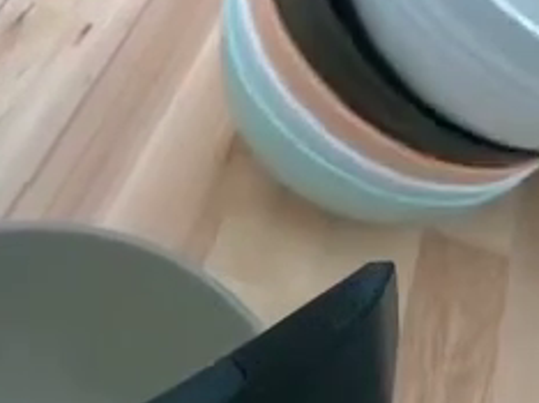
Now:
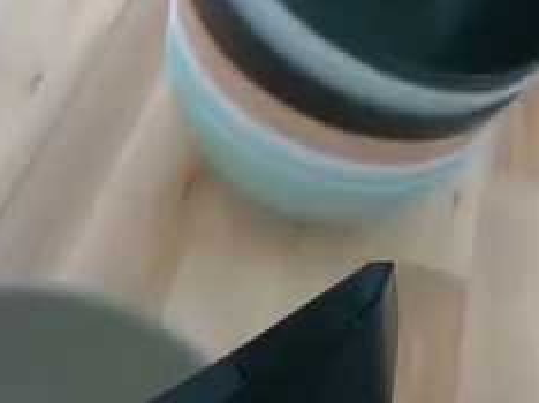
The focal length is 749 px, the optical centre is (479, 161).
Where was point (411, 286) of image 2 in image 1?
[450, 259]
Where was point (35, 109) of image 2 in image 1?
[81, 59]
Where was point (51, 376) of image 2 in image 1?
[91, 322]
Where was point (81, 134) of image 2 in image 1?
[126, 87]
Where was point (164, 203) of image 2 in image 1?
[206, 161]
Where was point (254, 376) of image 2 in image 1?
on the gripper
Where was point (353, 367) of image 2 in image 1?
on the gripper
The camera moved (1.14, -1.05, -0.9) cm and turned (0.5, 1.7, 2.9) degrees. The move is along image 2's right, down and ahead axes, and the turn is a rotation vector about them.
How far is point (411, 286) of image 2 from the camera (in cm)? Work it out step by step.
In image 1: (450, 259)
Lens distortion: small
With the camera's turn undone = (450, 259) rotated by (-0.5, -1.7, -2.9) degrees = (433, 268)
Shift in x = 433 - 411 = 22 px
Pixels from centre = 433 - 479 = -46 px
Depth = (focal length * move right - pixels from centre * move ahead) / shift = (749 * 1.14 - (-46) * (-0.9)) / 22 = (853.86 - 41.4) / 22 = 812.46 / 22 = 36.9 cm
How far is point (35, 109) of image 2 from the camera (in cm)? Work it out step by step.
In image 1: (81, 59)
Lens distortion: small
With the camera's turn undone = (81, 59) rotated by (-0.5, -1.7, -2.9) degrees = (48, 85)
Shift in y = 85 - 109 = -24 px
Pixels from centre = 85 - 161 = -76 px
Depth = (focal length * move down - pixels from centre * move ahead) / shift = (749 * (-1.05) - (-76) * (-0.9)) / (-24) = (-786.45 - 68.4) / (-24) = -854.85 / (-24) = 35.6 cm
